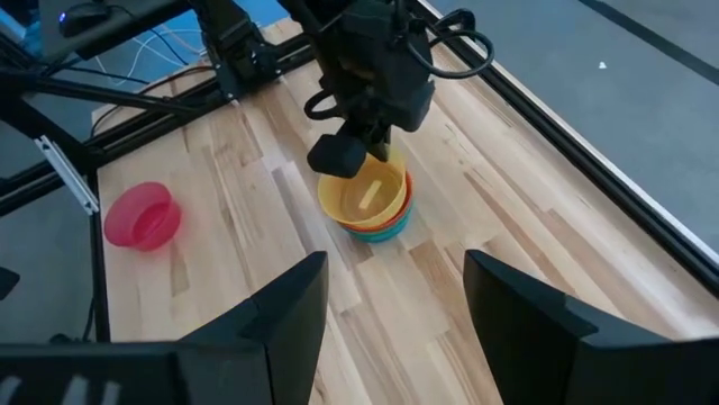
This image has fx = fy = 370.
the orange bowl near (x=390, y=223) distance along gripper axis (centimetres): 35.2
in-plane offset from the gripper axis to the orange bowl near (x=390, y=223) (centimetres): right: 2.1, down: 14.1
